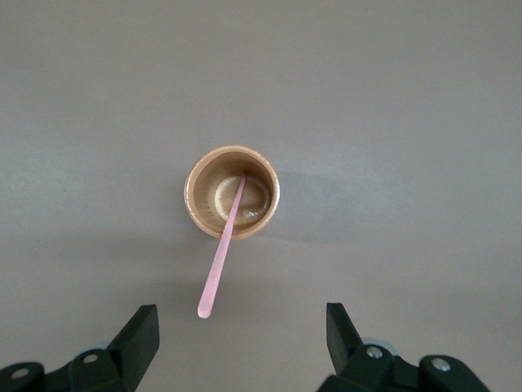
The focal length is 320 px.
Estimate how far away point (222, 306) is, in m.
0.39
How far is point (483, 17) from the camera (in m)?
0.39
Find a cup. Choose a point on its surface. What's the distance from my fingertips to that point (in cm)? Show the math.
Where the fingertips would meet: at (242, 312), depth ≈ 16.4 cm
Cup: at (222, 184), depth ≈ 38.3 cm
Ahead = object depth - fingertip depth = 38.3 - 16.4 = 21.9 cm
Right of the fingertips ≈ -3.8 cm
Down from the fingertips ≈ -7.6 cm
Straight-line distance = sqrt(ahead^2 + right^2 + down^2) = sqrt(21.9^2 + (-3.8)^2 + (-7.6)^2) = 23.5 cm
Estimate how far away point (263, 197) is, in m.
0.38
